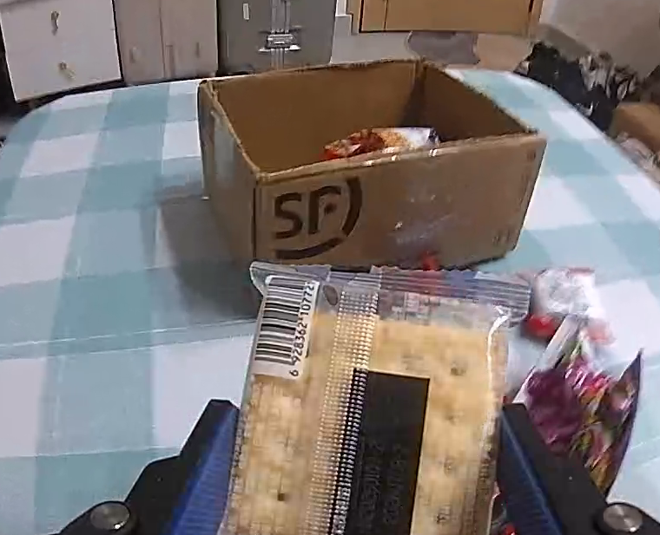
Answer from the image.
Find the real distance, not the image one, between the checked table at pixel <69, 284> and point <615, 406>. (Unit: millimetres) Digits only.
429
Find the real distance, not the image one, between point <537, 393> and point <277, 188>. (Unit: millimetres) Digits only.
216
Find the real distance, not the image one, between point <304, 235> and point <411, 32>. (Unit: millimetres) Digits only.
2461
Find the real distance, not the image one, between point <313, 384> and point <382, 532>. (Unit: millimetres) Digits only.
39
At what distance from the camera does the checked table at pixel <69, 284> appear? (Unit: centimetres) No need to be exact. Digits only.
42
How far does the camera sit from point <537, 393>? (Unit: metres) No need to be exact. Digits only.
0.33
